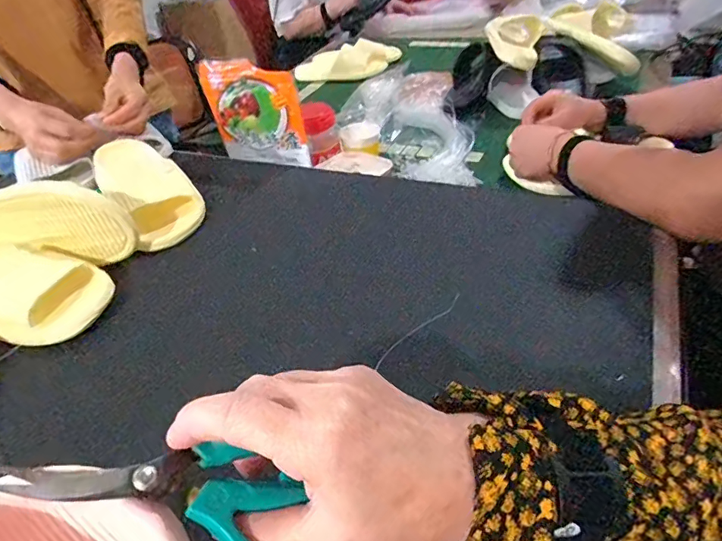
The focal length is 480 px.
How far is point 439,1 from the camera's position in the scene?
191.7 cm

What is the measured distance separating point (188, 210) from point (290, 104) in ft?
0.72

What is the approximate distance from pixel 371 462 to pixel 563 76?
124.2 cm

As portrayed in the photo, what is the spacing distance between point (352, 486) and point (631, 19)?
6.035ft

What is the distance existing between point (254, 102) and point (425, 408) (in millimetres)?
606

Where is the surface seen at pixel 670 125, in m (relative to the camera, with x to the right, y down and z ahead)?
(0.554, -0.260, 0.863)

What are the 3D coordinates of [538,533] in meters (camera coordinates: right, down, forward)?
(0.075, 0.112, 0.204)

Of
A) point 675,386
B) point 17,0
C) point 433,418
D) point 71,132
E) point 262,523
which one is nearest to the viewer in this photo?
point 262,523

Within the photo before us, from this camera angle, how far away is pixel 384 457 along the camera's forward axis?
7.53 inches

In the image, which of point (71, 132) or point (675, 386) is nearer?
point (675, 386)

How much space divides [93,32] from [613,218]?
0.93 metres

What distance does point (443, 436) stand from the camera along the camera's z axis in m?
0.22

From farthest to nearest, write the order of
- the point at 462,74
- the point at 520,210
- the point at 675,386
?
the point at 462,74 > the point at 520,210 > the point at 675,386

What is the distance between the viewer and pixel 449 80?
1239 millimetres

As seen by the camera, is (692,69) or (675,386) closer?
(675,386)

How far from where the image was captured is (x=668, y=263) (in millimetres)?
471

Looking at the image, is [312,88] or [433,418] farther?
[312,88]

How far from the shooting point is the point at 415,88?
49.50 inches

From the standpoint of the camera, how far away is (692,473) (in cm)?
22.7

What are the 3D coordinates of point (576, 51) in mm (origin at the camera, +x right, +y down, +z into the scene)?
(497, -506, 1112)

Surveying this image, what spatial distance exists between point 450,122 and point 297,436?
35.54 inches

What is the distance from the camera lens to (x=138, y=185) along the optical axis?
598 millimetres

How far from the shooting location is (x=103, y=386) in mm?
492
